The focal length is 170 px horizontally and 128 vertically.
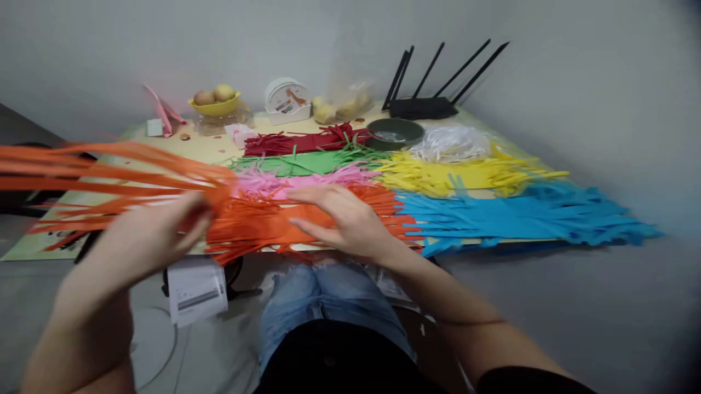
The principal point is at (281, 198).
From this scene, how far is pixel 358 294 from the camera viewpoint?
443mm

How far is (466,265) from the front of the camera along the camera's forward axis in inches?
32.67

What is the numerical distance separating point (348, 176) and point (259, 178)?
234mm

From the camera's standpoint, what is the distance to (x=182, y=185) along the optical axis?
0.21m

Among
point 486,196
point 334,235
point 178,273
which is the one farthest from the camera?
point 178,273

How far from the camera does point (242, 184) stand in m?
0.48

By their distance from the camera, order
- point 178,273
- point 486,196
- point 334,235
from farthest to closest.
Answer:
point 178,273
point 486,196
point 334,235

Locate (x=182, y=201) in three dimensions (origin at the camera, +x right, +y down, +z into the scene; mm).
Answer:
(-92, 4, 162)

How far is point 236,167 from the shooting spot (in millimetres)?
560

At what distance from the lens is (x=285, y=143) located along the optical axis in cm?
60.1

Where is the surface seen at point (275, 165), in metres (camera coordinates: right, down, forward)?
(-0.019, -0.135, 0.538)

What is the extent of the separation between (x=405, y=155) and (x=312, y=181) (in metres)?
0.27

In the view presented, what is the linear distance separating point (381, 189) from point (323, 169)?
169 mm

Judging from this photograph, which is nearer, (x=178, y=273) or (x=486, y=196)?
(x=486, y=196)

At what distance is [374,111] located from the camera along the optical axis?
705 millimetres

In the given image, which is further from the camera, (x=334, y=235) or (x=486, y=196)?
(x=486, y=196)

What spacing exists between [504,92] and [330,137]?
28.69 inches

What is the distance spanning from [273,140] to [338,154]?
0.24 metres

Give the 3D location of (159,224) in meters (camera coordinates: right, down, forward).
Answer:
(-0.105, 0.029, 0.149)

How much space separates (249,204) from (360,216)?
319 millimetres

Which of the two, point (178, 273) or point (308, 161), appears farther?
point (178, 273)

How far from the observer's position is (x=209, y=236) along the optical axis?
1.397 ft

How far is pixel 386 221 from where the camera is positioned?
40.3 centimetres
